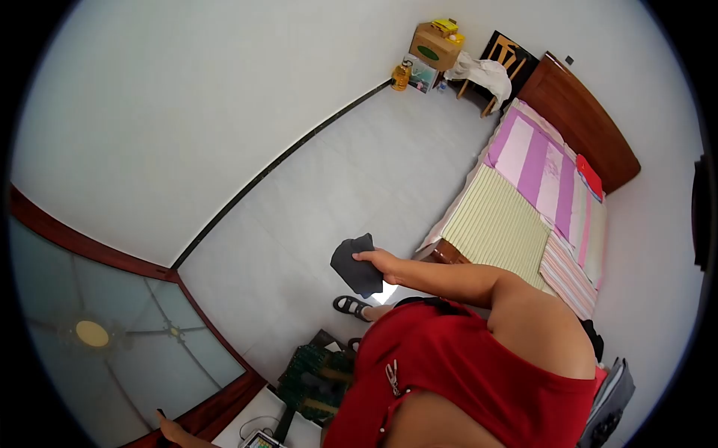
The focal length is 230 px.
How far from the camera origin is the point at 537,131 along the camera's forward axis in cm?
174.2

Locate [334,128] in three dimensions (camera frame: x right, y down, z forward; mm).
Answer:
(-205, -688, 1814)

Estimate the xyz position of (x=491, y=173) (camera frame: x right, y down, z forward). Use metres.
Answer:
(0.943, -0.273, 1.443)

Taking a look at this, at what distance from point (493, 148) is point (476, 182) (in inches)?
17.90

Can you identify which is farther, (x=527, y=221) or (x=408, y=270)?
(x=527, y=221)

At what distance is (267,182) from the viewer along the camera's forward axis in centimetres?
156.9

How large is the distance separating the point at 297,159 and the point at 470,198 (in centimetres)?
125.3

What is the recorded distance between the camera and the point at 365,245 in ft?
1.733

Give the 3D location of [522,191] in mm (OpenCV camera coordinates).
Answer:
(1228, -154, 1409)

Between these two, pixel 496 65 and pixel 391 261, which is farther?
pixel 496 65

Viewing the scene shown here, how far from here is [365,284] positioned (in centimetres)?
51.5

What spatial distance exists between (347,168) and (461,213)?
84.7cm

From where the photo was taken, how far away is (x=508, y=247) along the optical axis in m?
1.256

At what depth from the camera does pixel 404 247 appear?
1.501 metres

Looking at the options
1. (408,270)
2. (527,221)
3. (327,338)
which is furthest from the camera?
(527,221)

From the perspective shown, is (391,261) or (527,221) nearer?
(391,261)

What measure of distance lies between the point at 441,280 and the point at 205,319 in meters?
1.437

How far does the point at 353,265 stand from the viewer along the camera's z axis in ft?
1.749

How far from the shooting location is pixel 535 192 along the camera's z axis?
1.459m

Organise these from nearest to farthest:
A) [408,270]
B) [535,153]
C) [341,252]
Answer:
1. [408,270]
2. [341,252]
3. [535,153]

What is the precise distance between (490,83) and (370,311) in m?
2.268

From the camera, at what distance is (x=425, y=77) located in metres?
2.013

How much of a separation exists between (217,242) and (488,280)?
1.588 meters
